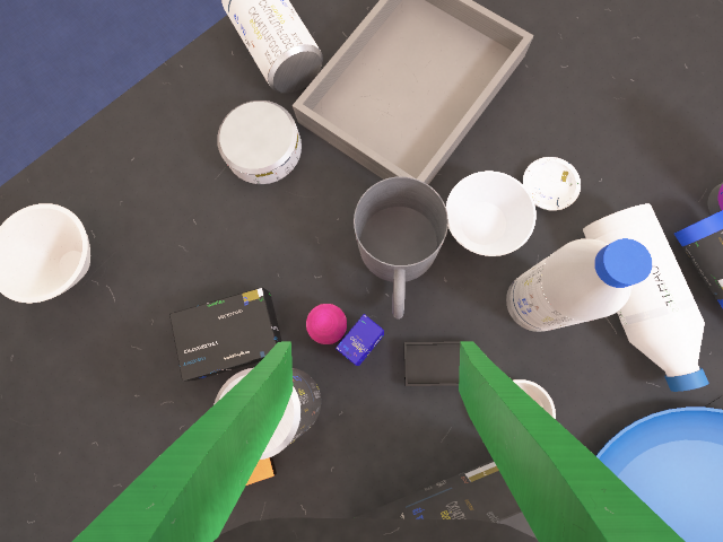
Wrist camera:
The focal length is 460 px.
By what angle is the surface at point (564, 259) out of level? approx. 64 deg
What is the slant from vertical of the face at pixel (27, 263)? approx. 32 deg
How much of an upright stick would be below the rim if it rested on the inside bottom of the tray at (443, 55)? approx. 26 mm
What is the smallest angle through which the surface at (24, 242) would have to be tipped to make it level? approx. 60 deg
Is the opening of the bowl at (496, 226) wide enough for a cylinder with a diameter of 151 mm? no
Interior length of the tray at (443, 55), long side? approx. 198 mm
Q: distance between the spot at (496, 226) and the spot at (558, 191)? approx. 78 mm
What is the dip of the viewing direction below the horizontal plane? approx. 78 deg
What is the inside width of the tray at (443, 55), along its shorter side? approx. 147 mm
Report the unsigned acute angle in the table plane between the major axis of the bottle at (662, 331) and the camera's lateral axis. approx. 74 deg
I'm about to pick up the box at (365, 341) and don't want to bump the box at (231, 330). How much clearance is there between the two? approx. 57 mm
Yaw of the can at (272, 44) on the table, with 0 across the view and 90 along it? approx. 61 deg
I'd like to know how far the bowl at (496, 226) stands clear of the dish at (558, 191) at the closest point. approx. 22 mm
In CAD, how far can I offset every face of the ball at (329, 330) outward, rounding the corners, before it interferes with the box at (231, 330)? approx. 30 mm
